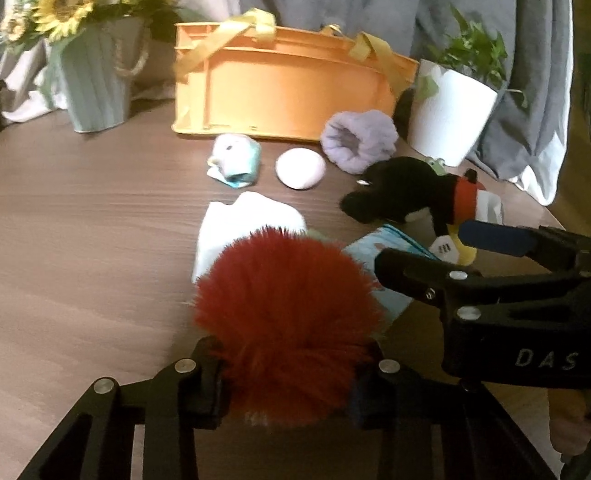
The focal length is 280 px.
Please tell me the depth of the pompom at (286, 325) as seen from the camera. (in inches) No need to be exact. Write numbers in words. three inches
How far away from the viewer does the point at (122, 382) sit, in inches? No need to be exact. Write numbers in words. four inches
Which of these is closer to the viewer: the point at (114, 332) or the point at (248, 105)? the point at (114, 332)
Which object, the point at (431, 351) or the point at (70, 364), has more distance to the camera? the point at (431, 351)
